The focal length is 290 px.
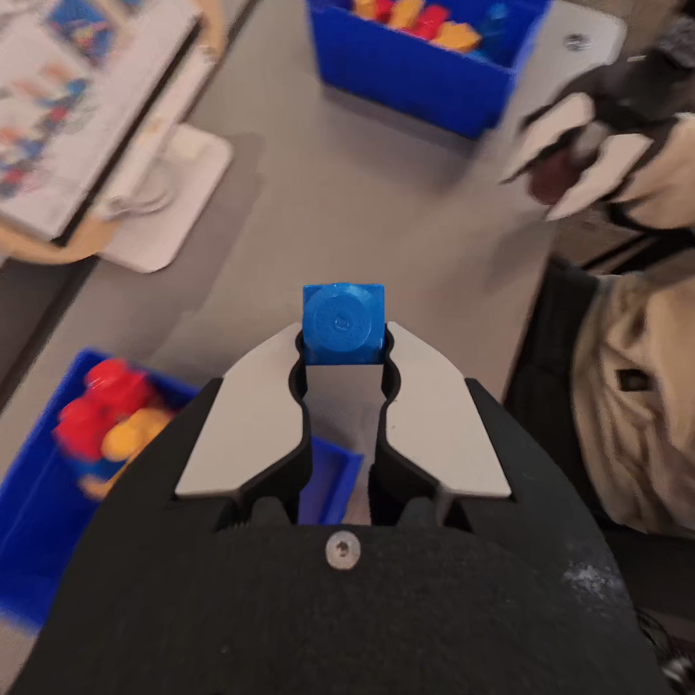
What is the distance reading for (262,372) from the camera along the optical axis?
0.314 feet

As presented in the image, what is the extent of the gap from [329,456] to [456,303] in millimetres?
261

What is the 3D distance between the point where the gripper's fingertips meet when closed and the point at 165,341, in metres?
0.339

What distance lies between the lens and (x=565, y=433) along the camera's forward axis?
48.5 centimetres

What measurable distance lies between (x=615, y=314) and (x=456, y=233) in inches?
12.77

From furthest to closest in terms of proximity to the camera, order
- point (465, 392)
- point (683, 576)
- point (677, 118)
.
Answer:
point (683, 576)
point (677, 118)
point (465, 392)

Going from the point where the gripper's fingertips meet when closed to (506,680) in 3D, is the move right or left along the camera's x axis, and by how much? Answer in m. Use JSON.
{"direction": "right", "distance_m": 0.021}

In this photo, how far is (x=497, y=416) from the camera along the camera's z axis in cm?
7.9

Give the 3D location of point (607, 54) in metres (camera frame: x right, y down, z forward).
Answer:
(0.424, -0.478, 0.475)

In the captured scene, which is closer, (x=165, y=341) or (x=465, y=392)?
(x=465, y=392)

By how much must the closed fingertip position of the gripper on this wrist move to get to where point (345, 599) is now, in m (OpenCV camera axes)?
(0.001, 0.047, -0.100)

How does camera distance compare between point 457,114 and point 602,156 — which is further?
point 457,114

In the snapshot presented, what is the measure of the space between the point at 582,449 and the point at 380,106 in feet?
2.101

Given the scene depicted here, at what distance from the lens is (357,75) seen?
42.6cm

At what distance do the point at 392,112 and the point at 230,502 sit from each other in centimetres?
56.7

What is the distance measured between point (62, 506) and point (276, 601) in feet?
1.370

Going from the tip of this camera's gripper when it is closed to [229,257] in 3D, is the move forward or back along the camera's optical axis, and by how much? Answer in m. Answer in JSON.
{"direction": "forward", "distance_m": 0.263}

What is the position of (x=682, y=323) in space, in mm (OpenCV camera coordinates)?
(474, -35, 412)

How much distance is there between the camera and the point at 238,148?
439mm

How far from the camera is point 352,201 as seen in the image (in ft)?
1.392

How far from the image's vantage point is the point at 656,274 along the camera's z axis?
520 millimetres

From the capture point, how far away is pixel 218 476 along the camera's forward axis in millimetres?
64

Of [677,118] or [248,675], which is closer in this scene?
[248,675]

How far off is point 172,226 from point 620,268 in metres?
0.865

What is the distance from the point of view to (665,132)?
24.3 cm

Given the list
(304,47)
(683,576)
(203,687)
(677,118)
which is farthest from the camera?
(304,47)

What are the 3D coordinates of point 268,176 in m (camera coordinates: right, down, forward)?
(-0.116, -0.252, 0.431)
